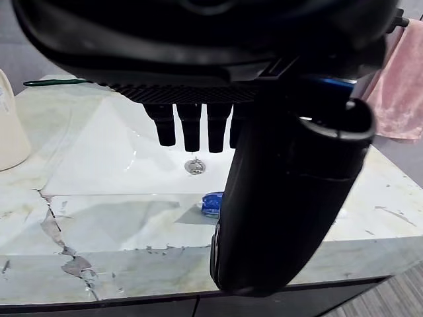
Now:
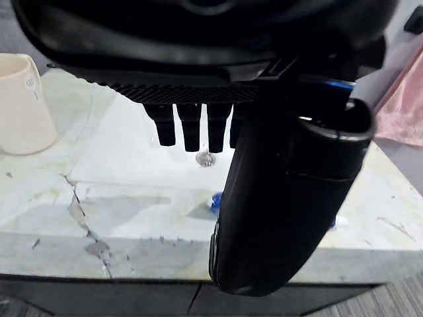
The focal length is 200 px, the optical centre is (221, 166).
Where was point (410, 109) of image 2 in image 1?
[390, 104]
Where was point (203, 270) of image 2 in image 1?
[200, 281]
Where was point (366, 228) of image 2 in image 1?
[365, 218]
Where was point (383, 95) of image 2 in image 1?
[363, 91]
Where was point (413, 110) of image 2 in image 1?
[394, 105]
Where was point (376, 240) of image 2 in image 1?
[377, 229]
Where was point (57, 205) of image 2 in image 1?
[29, 222]
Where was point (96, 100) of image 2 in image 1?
[75, 112]
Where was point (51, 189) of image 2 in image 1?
[23, 205]
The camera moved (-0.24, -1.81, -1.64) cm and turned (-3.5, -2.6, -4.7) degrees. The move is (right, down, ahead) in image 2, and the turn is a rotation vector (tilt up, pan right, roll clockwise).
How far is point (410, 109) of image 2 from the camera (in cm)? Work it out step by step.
In image 1: (390, 104)
Lens distortion: small
Corrected for the turn = (390, 104) rotated by (3.5, 2.6, 4.7) degrees = (415, 103)
Disparity in y = 103 - 109 = -6 px, too small to triangulate
Depth ~ 63.1 cm
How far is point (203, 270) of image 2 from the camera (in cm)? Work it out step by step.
In image 1: (200, 281)
Lens distortion: small
Corrected for the turn = (200, 281) rotated by (3.5, 2.6, 4.7) degrees = (201, 263)
Disparity in y = 263 - 270 = -7 px, too small to triangulate
Depth ~ 30.6 cm
